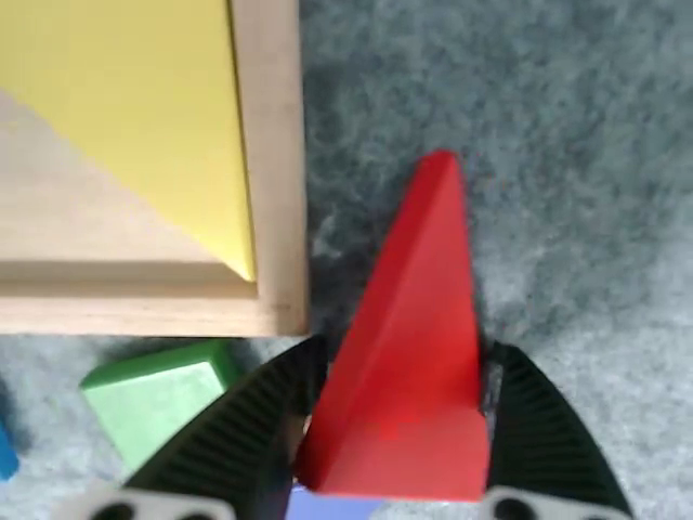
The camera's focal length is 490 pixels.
The wooden tray at (271, 163) — depth?
1: 20 centimeters
2: 9 centimeters
3: 14 centimeters

2

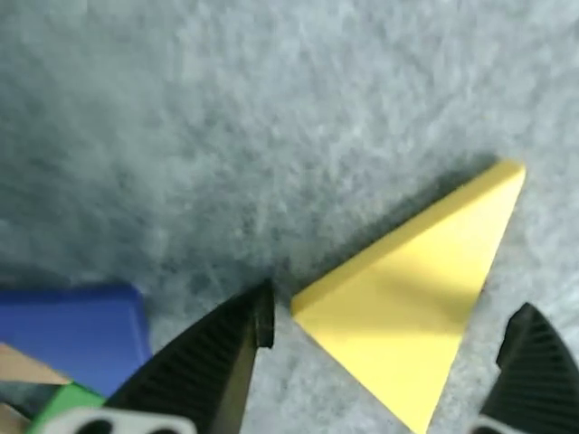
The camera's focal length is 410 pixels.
The yellow triangle at (411, 306) — depth?
1: 11 centimeters
2: 4 centimeters
3: 7 centimeters
4: 20 centimeters

1

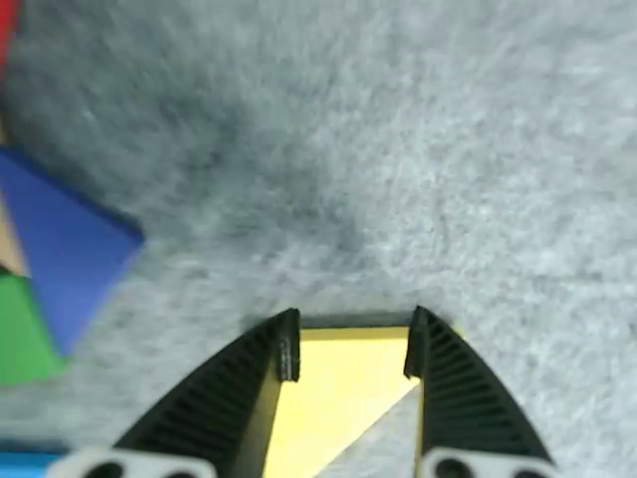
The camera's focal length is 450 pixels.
The yellow triangle at (338, 389) — depth?
1: 4 centimeters
2: 8 centimeters
3: 2 centimeters
4: 16 centimeters

4

